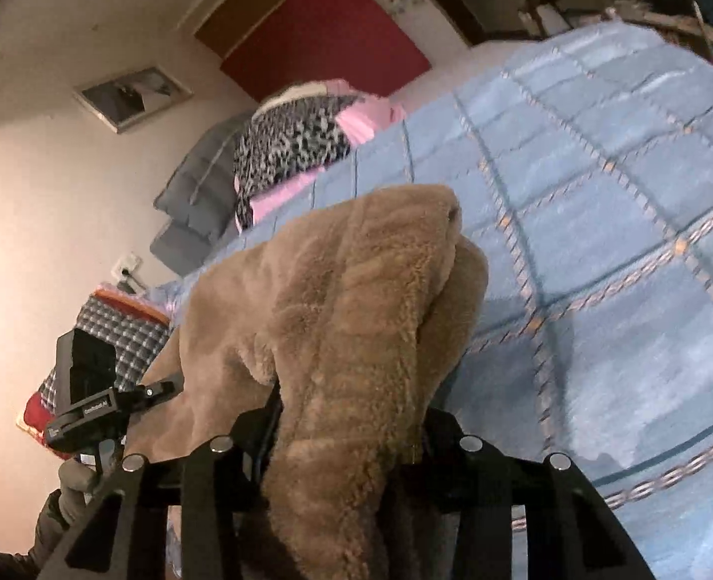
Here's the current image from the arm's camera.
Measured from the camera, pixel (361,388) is 8.4 cm away.
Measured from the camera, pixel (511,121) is 37.6 cm away.
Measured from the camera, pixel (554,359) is 15.4 cm away.
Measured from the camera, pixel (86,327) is 70.3 cm away.
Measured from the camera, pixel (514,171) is 30.5 cm away.
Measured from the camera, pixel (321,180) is 71.1 cm away.
